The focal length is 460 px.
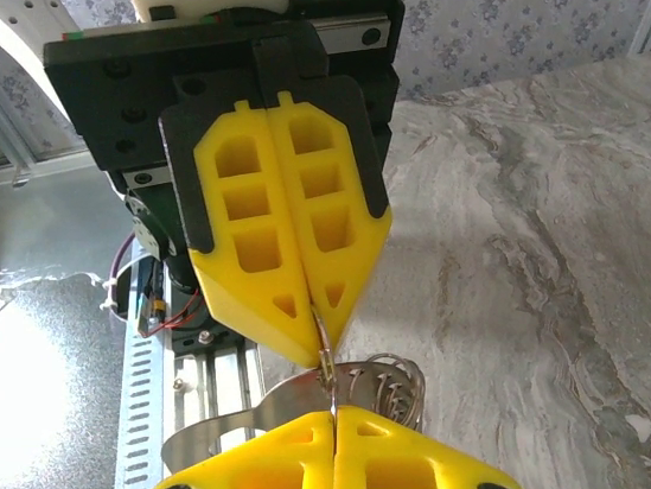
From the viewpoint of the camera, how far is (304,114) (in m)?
0.121

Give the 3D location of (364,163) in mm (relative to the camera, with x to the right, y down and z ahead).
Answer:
(10, -21, 121)

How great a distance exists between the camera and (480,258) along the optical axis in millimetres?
491

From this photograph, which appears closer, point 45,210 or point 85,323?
point 85,323

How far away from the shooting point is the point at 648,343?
1.337 feet

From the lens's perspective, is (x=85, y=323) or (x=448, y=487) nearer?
(x=448, y=487)

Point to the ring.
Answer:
[380,388]

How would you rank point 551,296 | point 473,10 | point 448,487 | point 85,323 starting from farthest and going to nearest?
point 473,10 → point 85,323 → point 551,296 → point 448,487

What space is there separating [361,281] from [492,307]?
0.371 m

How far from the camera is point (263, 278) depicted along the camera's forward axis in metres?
0.110

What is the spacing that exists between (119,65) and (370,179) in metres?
0.072

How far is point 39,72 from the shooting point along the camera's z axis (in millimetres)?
381

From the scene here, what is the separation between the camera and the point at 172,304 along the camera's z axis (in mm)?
480

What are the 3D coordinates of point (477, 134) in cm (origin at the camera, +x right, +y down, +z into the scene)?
(20.9, -15.1, 63.8)

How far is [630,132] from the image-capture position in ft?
2.005

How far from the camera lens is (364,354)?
0.429 metres

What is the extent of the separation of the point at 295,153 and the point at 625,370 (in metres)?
0.406

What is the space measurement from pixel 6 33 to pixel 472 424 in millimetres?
486
